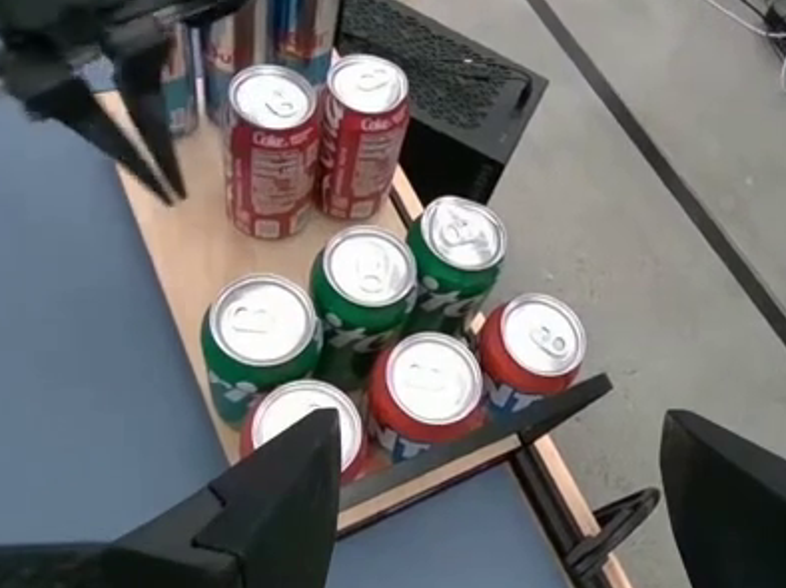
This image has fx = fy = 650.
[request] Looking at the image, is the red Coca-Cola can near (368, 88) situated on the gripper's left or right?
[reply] left
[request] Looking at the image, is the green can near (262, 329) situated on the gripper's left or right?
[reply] left
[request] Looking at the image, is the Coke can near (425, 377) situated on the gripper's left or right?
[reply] left
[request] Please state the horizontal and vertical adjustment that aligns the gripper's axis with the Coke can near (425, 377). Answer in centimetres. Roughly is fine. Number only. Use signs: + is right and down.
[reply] [-2, 9]
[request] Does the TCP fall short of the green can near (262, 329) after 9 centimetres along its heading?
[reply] yes
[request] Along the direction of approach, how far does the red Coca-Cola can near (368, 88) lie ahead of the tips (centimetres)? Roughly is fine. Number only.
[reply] 38
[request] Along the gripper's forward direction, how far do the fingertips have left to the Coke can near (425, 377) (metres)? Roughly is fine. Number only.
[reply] 0.23
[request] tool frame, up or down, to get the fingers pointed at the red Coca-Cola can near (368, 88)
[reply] up
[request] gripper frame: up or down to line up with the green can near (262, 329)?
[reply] down
